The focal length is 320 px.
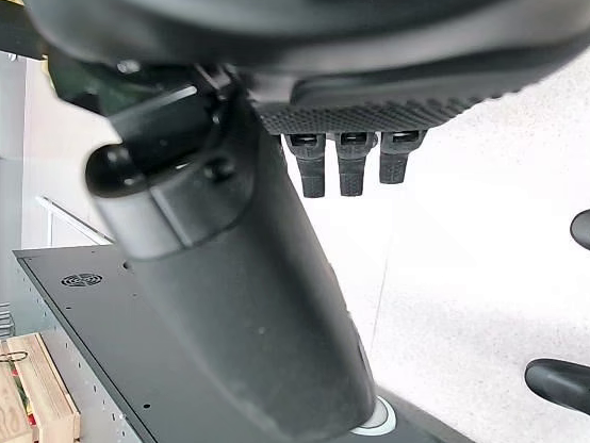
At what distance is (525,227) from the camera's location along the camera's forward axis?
0.501m

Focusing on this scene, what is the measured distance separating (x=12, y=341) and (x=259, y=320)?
1.212 m

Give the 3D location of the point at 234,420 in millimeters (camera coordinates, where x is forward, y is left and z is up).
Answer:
(565, 106, -348)

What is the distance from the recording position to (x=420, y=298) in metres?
0.617

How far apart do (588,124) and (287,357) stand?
1.969 ft

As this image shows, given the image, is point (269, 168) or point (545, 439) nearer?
point (269, 168)

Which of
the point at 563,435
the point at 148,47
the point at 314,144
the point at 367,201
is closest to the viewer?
the point at 148,47

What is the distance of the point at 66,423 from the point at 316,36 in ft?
3.043

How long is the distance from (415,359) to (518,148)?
1.403 feet

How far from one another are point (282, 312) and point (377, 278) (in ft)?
2.131

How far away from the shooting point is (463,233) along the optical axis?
56.2 cm

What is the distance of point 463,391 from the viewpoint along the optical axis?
22.21 inches

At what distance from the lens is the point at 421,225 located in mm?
613

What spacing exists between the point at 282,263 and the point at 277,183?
0.015m

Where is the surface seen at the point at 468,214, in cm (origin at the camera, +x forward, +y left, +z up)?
(55.7, -30.8, 1.3)

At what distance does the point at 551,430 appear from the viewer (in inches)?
18.83

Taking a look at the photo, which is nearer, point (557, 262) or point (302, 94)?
point (302, 94)

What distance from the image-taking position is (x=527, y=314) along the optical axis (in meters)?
0.501

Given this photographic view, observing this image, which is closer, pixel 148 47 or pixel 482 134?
pixel 148 47

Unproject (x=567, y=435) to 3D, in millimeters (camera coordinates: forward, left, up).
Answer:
(464, -419, -330)

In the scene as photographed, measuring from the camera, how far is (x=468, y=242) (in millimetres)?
558

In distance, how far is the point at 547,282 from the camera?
484mm

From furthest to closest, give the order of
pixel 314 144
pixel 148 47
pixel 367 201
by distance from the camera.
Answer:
1. pixel 367 201
2. pixel 314 144
3. pixel 148 47
